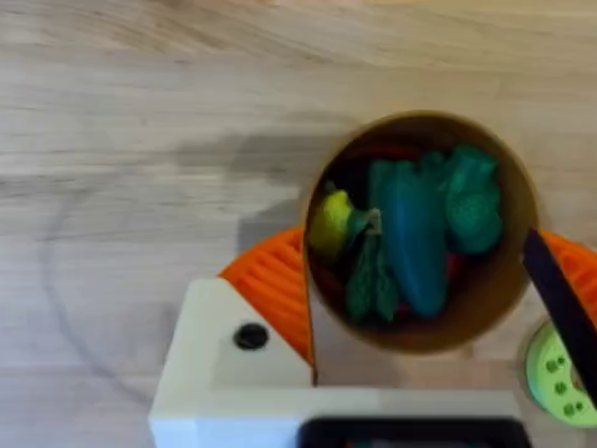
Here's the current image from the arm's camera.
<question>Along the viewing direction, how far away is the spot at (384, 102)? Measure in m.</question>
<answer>0.348 m</answer>
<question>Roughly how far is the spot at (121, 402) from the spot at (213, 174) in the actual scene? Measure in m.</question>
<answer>0.182 m</answer>
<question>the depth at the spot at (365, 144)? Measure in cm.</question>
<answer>28.1 cm</answer>
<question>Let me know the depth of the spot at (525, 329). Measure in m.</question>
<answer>0.361 m</answer>
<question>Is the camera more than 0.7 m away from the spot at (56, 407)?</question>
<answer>No</answer>
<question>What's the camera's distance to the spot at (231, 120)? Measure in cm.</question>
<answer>33.8 cm</answer>
